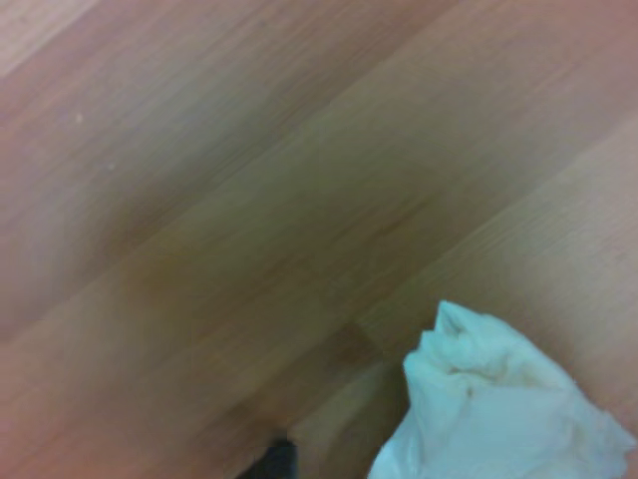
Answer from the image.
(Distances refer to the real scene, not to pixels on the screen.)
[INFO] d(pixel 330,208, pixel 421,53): 3.9 cm.
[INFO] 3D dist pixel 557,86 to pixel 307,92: 5.6 cm.
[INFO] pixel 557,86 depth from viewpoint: 13.5 cm.
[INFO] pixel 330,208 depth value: 13.3 cm.
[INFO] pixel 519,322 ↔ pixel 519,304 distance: 0.4 cm.
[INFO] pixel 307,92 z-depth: 12.9 cm.
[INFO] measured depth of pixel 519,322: 14.3 cm.
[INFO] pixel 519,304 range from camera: 14.2 cm.
